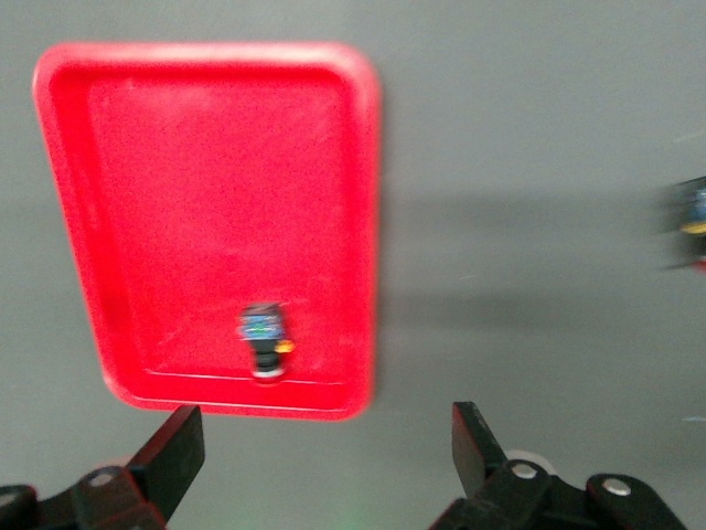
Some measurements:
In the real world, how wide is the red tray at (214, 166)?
~258 mm

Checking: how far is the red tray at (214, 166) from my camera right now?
~352 mm

